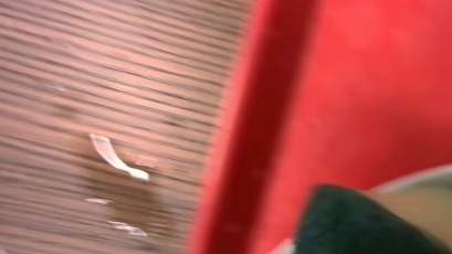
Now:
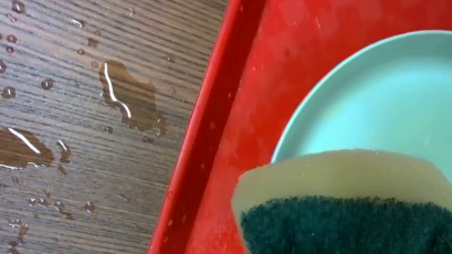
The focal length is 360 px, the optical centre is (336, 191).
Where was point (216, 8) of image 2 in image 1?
[237, 35]
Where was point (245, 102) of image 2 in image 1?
[288, 177]
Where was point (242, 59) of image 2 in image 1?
[279, 110]
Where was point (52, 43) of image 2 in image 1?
[15, 119]
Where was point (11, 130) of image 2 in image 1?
out of view
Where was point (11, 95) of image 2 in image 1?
out of view
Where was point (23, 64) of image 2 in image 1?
out of view
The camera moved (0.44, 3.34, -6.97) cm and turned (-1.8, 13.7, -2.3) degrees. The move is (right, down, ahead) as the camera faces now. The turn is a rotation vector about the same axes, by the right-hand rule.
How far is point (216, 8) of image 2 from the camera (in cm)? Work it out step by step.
In image 1: (237, 35)
Lens distortion: small
With the camera's turn undone = (237, 35) rotated by (1.8, -13.7, 2.3) degrees = (141, -2)
Disparity in x = 141 - 216 = -75 px
Pixels from centre = 141 - 336 = -195 px
Depth = (focal length · move right - pixels from centre · move ahead) / disparity = (360 · 0.44 - (-195) · (-6.97)) / (-75) = (158.4 - 1359.15) / (-75) = -1200.75 / (-75) = 16.0 cm
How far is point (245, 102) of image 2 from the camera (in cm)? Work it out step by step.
In image 1: (288, 177)
Lens distortion: small
With the camera's turn undone = (288, 177) rotated by (1.8, -13.7, 2.3) degrees = (196, 160)
Disparity in y = 160 - 102 = 58 px
Pixels from centre = 160 - 191 = -31 px
Depth = (focal length · move down - pixels from centre · move ahead) / disparity = (360 · 3.34 - (-31) · (-6.97)) / 58 = (1202.4 - 216.07) / 58 = 986.33 / 58 = 17.0 cm
